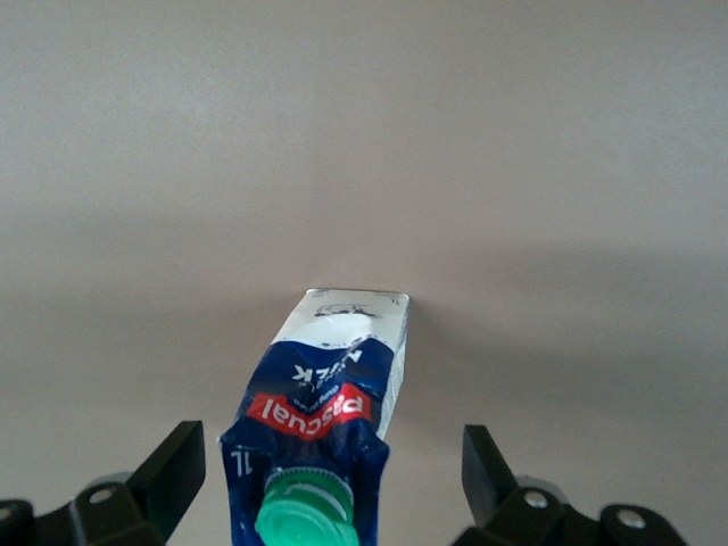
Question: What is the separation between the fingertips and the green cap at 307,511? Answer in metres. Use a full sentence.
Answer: Right now, the green cap at 307,511 is 0.032 metres from the gripper tips.

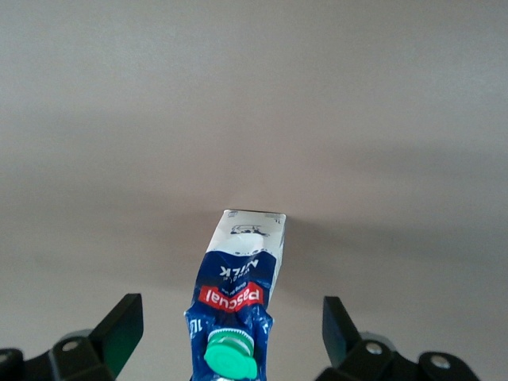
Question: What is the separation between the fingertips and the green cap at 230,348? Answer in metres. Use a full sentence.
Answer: Right now, the green cap at 230,348 is 0.046 metres from the gripper tips.

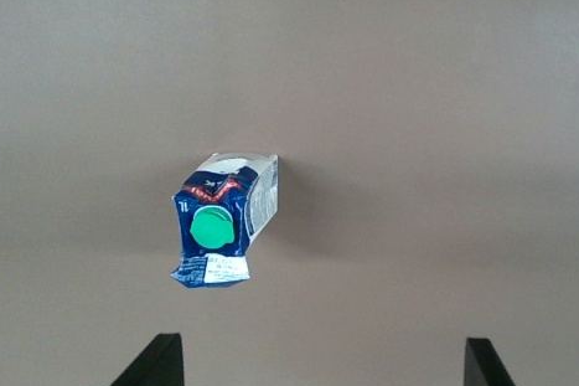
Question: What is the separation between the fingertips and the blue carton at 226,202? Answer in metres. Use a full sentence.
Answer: Right now, the blue carton at 226,202 is 0.249 metres from the gripper tips.

